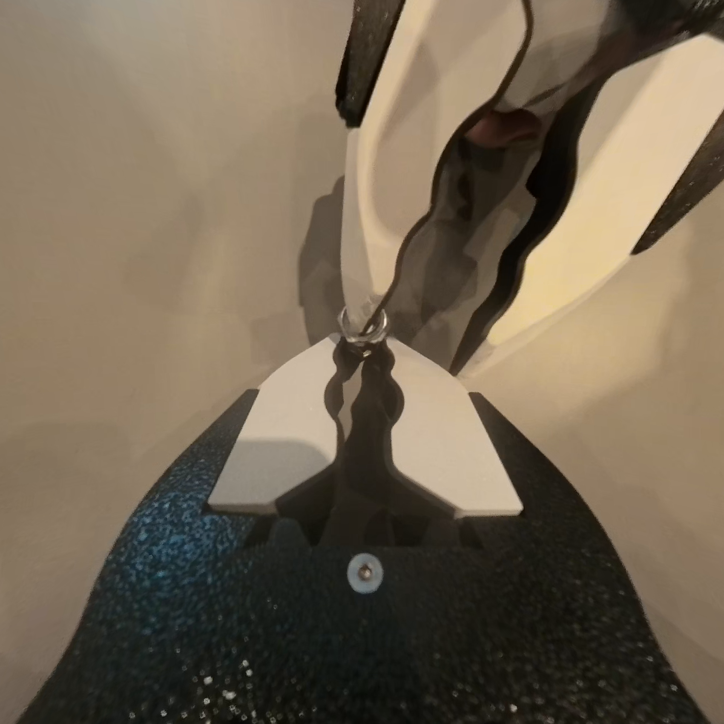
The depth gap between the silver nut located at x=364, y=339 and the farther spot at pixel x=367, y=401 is 35 mm.
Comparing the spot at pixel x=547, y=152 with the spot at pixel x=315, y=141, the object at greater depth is the spot at pixel x=315, y=141.
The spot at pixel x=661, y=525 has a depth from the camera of 141 mm.
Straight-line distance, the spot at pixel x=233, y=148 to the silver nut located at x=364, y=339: 133 mm.
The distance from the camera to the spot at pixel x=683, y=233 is 159 mm.
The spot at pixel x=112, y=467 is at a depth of 138 mm.
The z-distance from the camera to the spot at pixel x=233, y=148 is 159 mm.
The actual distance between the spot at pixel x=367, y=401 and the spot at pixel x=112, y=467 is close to 120 mm.
